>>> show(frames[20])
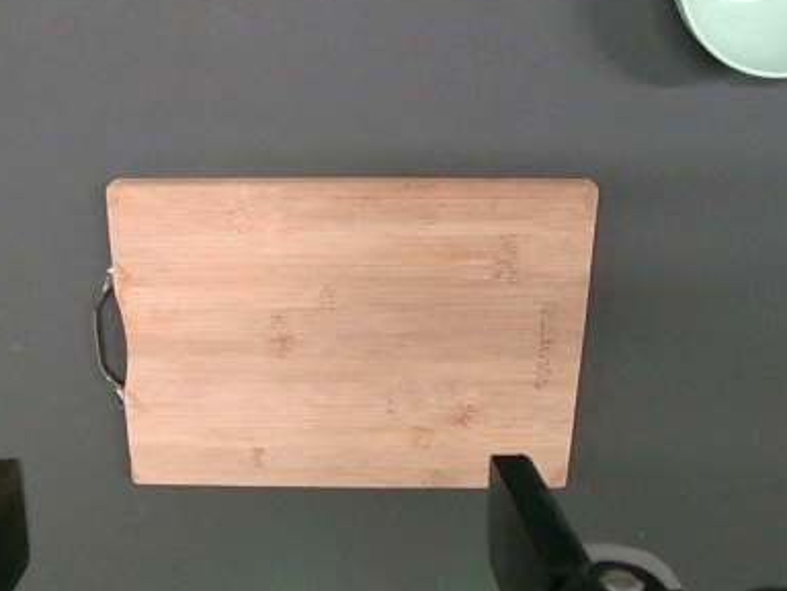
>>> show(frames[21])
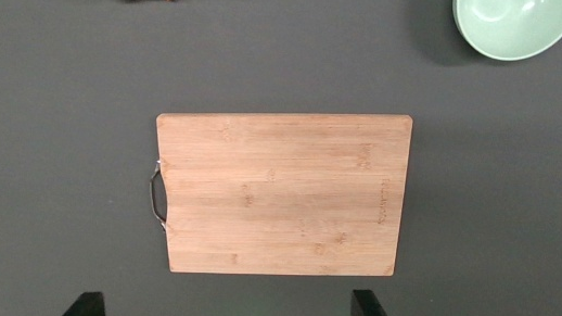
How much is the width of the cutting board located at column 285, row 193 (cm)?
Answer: approx. 32.8 cm
